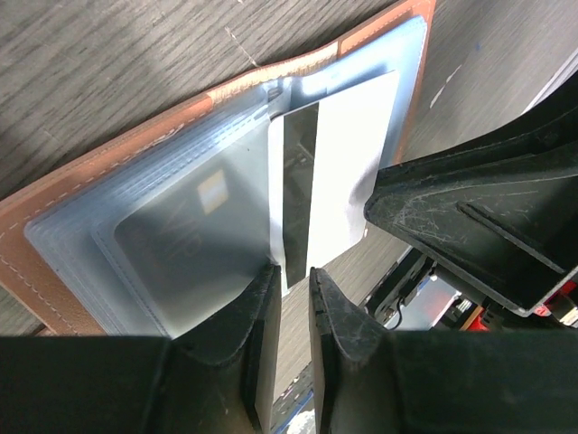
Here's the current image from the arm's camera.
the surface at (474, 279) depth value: 15.7 centimetres.
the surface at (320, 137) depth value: 12.2 centimetres.
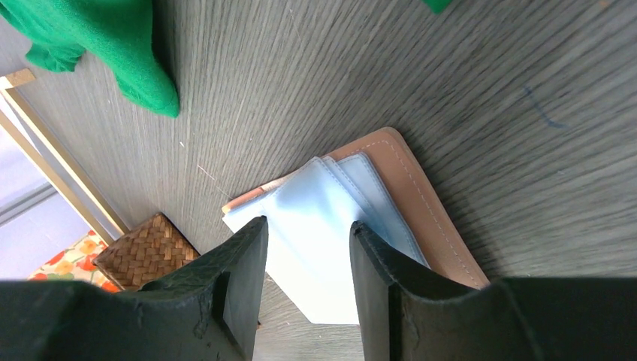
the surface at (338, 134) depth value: 12.5 centimetres.
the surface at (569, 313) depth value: 3.2 centimetres.
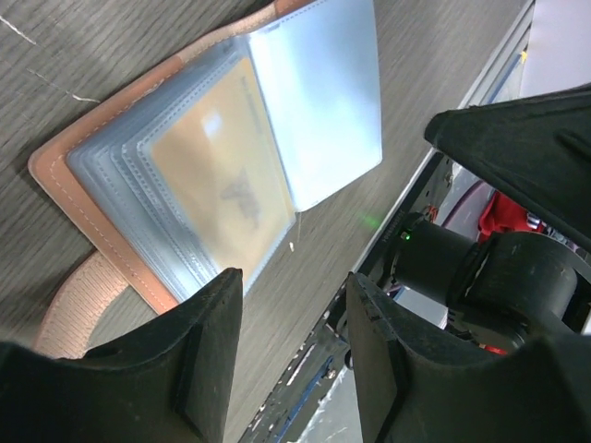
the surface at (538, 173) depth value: 12.3 centimetres.
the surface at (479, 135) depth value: 12.5 centimetres.
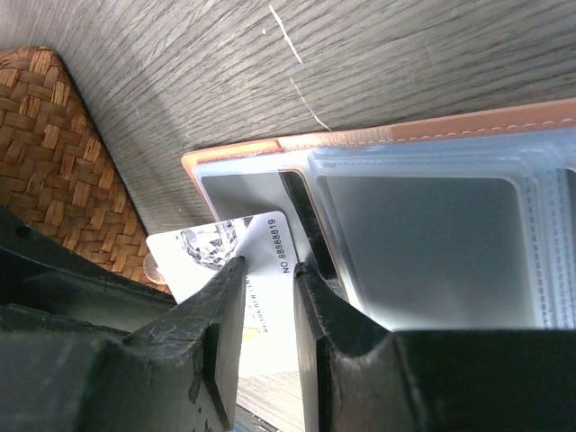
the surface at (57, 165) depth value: 20.9 centimetres.
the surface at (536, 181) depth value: 7.5 centimetres.
